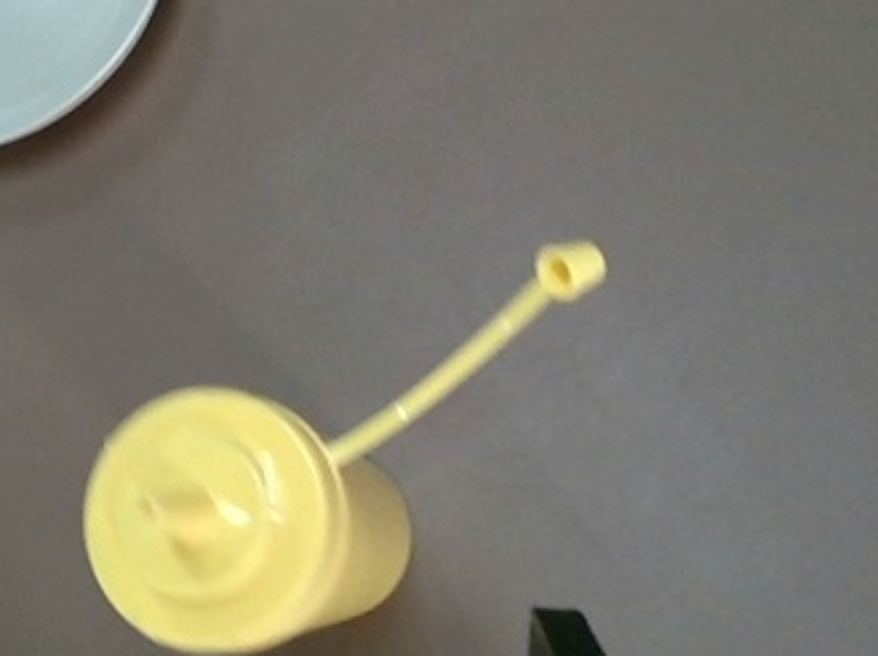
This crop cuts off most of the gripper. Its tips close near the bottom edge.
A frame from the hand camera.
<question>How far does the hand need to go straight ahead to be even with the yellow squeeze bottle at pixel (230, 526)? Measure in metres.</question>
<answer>0.070 m</answer>
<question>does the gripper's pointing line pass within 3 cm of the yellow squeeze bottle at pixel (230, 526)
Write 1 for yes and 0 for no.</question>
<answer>1</answer>
